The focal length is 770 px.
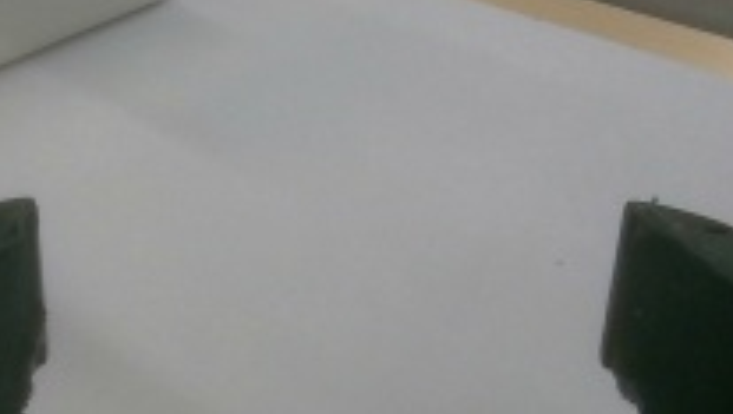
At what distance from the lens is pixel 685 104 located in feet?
1.27

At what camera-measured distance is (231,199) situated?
30.9 cm

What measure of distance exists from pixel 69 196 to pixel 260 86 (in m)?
0.12

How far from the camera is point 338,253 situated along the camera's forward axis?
0.29 meters

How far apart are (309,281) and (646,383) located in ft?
0.62

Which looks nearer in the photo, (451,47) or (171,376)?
(171,376)

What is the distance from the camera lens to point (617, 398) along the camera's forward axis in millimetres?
248

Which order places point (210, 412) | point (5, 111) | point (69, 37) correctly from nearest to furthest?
point (210, 412) → point (5, 111) → point (69, 37)

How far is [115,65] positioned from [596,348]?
0.879 feet

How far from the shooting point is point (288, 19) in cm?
44.1

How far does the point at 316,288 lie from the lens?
274mm

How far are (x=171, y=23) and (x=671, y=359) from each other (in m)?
0.39

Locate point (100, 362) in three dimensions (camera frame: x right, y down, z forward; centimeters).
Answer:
(-8.5, 5.0, 23.9)

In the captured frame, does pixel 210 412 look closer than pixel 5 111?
Yes

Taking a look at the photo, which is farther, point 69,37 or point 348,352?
point 69,37

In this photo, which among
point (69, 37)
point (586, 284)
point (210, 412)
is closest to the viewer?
point (210, 412)

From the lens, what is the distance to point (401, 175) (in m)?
0.33

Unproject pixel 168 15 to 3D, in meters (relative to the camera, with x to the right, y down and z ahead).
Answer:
(-0.115, -0.111, 0.434)

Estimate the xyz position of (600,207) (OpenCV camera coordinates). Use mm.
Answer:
(91, 0, 322)

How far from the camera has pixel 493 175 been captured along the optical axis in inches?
13.16

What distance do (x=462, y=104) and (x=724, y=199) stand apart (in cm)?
11.7

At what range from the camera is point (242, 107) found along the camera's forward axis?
1.194ft
